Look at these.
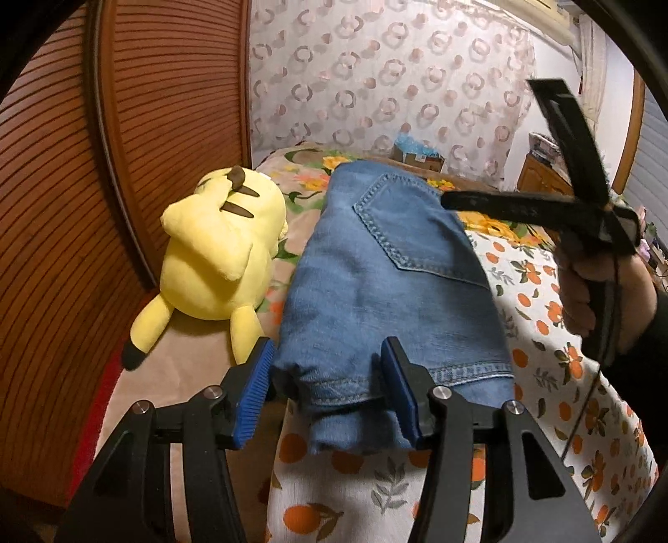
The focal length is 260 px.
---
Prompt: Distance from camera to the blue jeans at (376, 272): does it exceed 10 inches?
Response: No

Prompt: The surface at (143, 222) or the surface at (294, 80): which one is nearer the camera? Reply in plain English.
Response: I'd say the surface at (143, 222).

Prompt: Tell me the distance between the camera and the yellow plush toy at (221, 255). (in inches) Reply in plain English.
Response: The camera is 15.1 inches from the yellow plush toy at (221, 255).

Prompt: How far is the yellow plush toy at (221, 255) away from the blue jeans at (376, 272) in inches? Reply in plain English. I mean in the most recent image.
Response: Looks like 11.7 inches.

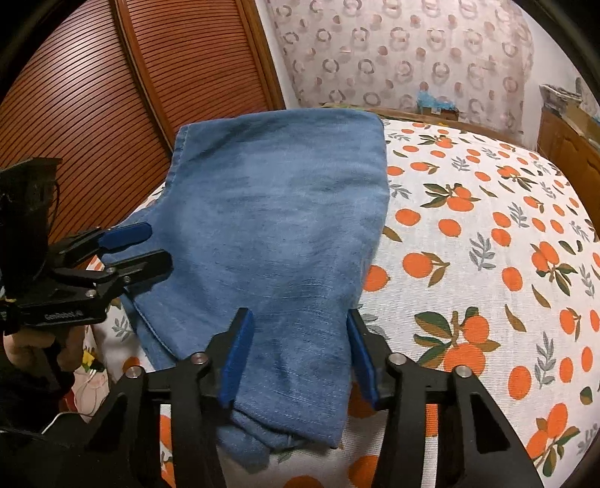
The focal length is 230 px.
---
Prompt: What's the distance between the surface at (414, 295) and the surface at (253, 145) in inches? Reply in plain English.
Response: It comes to 7.6 inches.

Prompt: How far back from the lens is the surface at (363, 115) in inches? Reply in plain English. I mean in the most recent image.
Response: It's 7.1 inches away.

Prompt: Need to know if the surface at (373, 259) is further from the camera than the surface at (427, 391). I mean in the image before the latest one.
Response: Yes

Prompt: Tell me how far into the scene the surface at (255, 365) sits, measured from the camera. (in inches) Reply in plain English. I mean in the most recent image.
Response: Roughly 3.9 inches from the viewpoint.

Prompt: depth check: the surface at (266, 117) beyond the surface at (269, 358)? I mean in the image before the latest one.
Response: Yes

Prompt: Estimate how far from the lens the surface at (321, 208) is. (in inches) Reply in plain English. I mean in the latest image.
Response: Approximately 6.2 inches.

